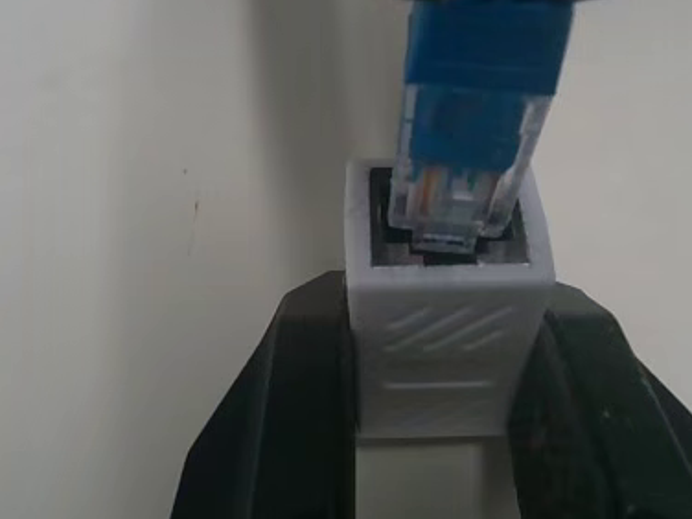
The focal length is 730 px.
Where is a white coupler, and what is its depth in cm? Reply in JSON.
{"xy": [449, 319], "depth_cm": 7.6}
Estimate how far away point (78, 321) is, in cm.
10.6
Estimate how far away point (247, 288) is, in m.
0.109
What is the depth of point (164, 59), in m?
0.131
